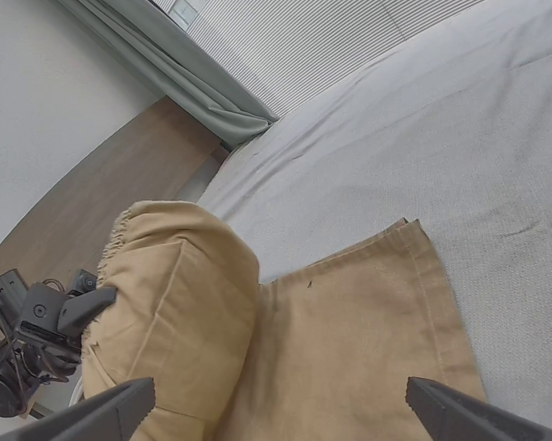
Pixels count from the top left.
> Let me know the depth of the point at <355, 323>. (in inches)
about 8.6 in
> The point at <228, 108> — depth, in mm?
about 1271 mm
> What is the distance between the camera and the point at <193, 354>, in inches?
about 7.3 in
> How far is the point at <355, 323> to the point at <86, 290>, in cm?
about 25.9 cm
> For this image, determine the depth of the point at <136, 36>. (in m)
about 1.073 m
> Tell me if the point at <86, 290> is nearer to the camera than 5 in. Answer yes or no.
no
